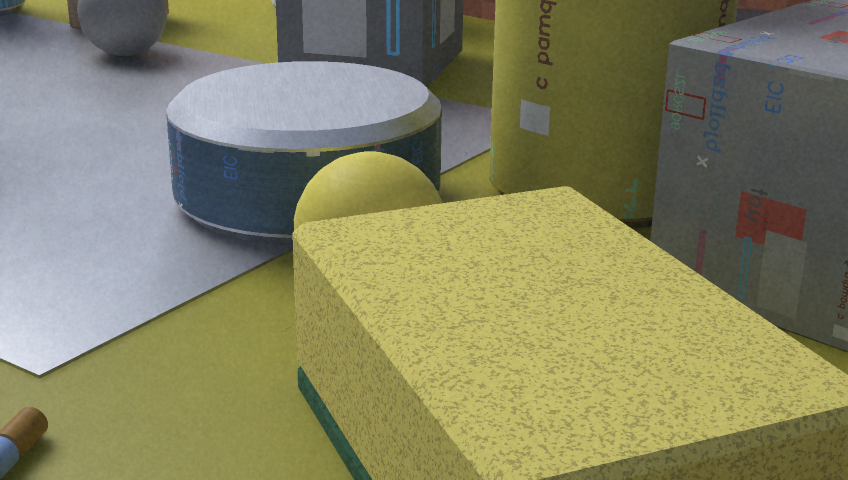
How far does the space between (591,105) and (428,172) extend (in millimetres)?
53

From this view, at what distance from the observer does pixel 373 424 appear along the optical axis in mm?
215

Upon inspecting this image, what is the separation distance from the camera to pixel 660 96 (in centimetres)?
33.7

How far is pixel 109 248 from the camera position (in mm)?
336

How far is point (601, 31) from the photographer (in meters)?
0.330

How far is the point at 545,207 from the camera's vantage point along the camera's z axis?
26.1 centimetres

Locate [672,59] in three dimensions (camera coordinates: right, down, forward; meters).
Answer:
(0.063, -0.046, 0.296)

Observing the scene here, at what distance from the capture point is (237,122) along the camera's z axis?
0.332 meters

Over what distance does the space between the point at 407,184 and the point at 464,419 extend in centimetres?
11.8

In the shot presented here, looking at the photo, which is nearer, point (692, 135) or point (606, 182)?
point (692, 135)

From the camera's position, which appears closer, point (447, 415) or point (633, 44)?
point (447, 415)

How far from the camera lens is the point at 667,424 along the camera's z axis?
7.03 inches

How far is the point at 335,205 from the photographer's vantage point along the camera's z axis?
28.5 centimetres

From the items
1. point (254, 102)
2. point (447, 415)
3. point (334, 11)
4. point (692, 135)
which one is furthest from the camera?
point (334, 11)

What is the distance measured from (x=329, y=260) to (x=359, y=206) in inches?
2.04

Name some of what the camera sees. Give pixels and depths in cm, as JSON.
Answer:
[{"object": "can", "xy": [287, 137], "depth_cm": 32.5}]

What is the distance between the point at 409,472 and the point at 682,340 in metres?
0.053

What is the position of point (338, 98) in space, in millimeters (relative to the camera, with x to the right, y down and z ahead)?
(-26, -43, 356)
